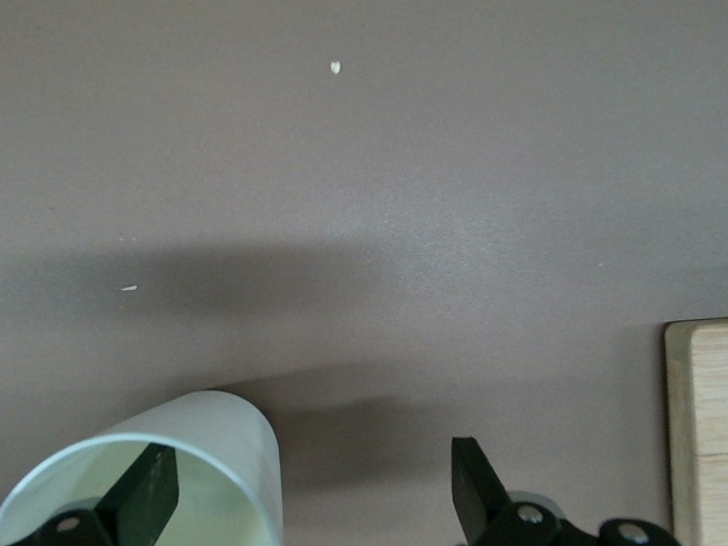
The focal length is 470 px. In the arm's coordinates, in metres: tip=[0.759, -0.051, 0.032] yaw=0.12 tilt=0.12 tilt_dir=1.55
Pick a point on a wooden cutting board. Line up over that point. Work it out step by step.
Wooden cutting board: at (697, 344)
Going straight down, the gripper lands at: (317, 418)
Error right in the picture ≈ 0.155 m
Error up in the picture ≈ 0.031 m
Picture right, in the arm's axes = (cos(yaw), sin(yaw)) = (cos(0.12), sin(0.12)) = (0.993, 0.120)
Picture up, in the arm's axes = (-sin(yaw), cos(yaw)) = (-0.120, 0.993)
Move = error right × picture right + error up × picture up = 0.155 × (0.993, 0.120) + 0.031 × (-0.120, 0.993) = (0.150, 0.049) m
Goal = tip + move = (0.759, -0.051) + (0.150, 0.049) = (0.909, -0.002) m
Distance to move = √(0.150² + 0.049²) = 0.158 m
Already lined up (within 0.02 m)? 0.158 ≥ 0.02, so no
